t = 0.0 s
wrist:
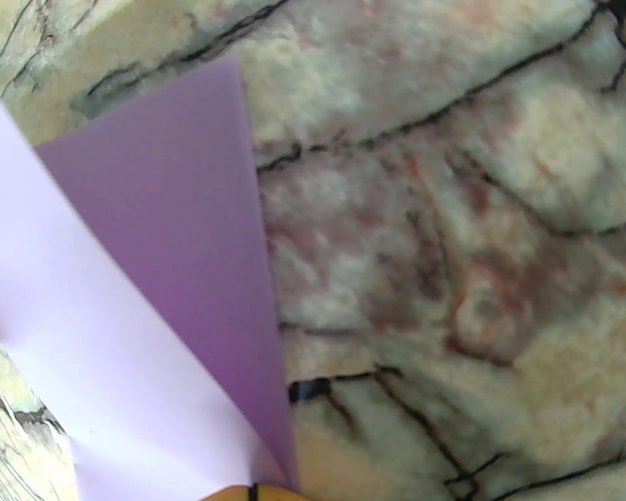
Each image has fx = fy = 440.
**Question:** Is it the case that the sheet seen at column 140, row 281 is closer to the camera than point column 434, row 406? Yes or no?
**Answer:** no

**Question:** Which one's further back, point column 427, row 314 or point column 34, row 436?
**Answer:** point column 34, row 436

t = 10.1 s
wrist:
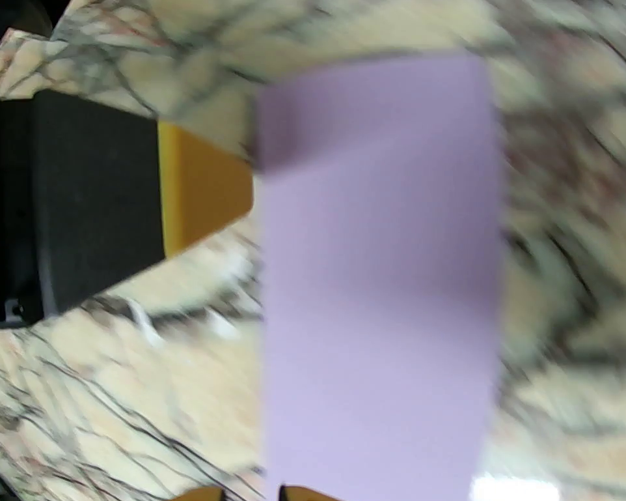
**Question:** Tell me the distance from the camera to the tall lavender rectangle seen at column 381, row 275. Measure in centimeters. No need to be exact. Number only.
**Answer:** 16

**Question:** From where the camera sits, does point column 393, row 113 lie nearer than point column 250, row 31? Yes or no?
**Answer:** yes

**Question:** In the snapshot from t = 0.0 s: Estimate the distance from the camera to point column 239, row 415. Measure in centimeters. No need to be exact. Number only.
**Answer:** 9

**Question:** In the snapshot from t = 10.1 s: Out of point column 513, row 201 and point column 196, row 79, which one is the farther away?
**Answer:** point column 196, row 79

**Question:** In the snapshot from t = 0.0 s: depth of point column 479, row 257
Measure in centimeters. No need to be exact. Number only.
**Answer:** 6

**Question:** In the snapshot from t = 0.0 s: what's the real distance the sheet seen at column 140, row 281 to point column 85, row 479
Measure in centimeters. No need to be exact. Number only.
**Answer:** 11

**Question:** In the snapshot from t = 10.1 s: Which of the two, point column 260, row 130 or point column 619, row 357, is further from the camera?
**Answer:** point column 260, row 130

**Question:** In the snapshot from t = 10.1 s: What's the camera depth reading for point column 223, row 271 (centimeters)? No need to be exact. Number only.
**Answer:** 20

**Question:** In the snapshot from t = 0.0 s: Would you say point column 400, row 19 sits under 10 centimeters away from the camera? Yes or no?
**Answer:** yes

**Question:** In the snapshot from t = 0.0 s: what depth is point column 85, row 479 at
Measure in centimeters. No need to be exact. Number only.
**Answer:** 14

